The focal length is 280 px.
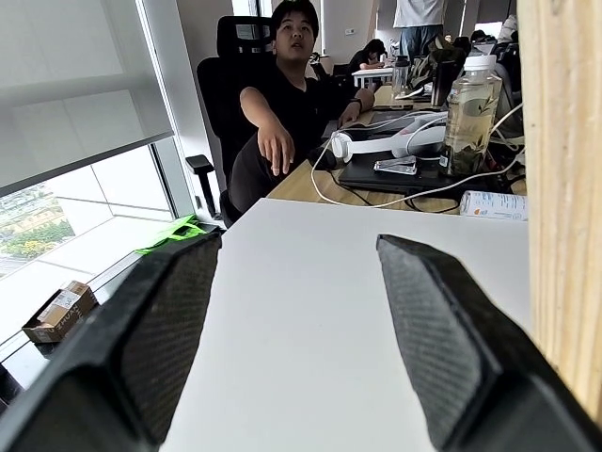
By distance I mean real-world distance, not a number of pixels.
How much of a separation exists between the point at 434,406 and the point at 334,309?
0.24m

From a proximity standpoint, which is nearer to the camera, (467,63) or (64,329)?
(467,63)

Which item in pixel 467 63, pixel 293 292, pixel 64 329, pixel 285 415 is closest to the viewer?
pixel 285 415

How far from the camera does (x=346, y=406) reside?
21.7 centimetres

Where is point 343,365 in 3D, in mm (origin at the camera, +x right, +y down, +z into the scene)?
(39, 114, 246)

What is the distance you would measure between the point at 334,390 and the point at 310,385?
19 millimetres

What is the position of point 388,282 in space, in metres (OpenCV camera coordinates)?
(0.028, 0.015, 0.090)

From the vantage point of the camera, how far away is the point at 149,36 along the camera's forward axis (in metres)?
1.34

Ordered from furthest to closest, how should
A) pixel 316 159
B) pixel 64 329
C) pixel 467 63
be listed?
pixel 64 329 → pixel 316 159 → pixel 467 63

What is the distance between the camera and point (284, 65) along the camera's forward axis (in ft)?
4.00

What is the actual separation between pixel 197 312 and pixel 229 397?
0.19 m

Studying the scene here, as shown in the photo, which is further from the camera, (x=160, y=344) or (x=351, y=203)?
(x=351, y=203)

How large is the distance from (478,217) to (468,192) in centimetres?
4.1

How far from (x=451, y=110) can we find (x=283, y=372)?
489 mm

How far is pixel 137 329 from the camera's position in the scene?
0.06m

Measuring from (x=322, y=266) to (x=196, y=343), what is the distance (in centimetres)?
29.5

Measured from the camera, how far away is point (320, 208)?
525mm

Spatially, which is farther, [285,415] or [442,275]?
[285,415]

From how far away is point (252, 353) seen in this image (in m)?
0.27

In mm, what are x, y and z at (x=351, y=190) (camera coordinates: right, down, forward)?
(107, -89, 586)

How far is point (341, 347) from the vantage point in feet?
0.86

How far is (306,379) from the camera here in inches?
9.42

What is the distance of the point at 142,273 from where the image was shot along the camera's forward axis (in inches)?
2.62
